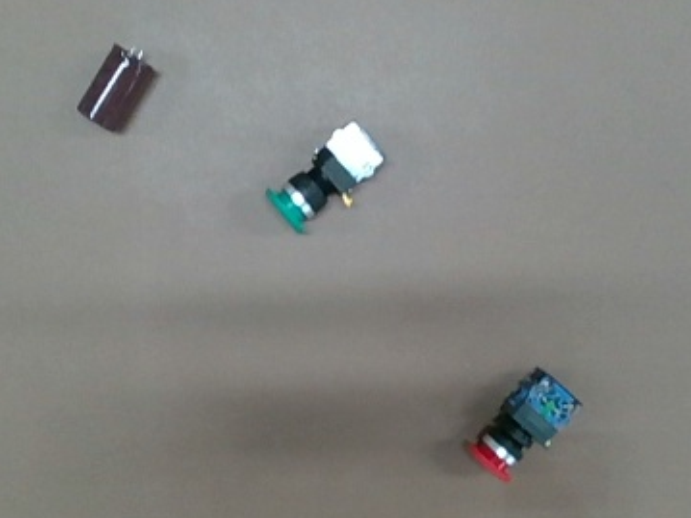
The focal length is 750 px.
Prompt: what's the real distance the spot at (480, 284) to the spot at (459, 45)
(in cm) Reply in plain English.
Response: I get 16.5 cm.

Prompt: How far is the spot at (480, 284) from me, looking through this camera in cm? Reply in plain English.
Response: It's roughly 53.3 cm from the lens.

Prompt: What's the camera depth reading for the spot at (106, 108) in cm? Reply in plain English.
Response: I'd say 48.7 cm.

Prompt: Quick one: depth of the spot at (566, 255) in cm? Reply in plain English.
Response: Maybe 53.3 cm.

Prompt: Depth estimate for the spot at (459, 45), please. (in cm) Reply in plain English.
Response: 51.4 cm or so.

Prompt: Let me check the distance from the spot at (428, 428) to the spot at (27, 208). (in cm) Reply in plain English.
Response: Estimated: 32.6 cm.

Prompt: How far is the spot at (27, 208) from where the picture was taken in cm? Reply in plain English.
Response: Roughly 51.5 cm from the viewpoint.

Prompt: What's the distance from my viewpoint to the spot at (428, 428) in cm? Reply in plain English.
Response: About 54.3 cm from the camera.

